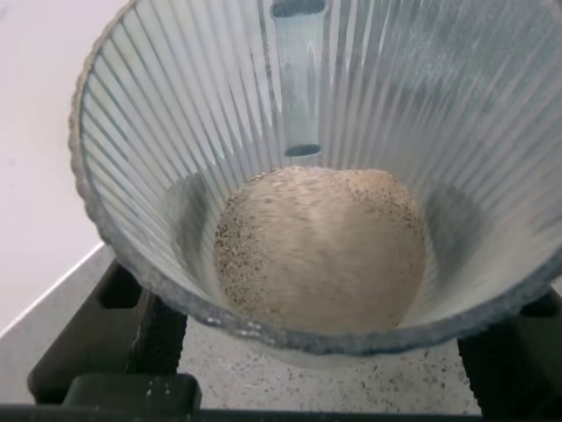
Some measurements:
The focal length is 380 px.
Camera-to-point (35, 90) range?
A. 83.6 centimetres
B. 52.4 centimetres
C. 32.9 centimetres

C

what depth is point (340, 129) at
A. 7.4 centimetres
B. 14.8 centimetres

B

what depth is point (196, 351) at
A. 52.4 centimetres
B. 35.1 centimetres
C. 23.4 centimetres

B

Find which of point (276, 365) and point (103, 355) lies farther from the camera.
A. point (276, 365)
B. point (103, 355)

A

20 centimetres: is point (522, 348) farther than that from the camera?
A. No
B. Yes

A

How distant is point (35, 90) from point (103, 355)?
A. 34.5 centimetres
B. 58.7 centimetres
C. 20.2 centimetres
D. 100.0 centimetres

A

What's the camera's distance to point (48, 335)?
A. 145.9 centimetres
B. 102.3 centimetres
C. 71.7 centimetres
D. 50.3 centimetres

D

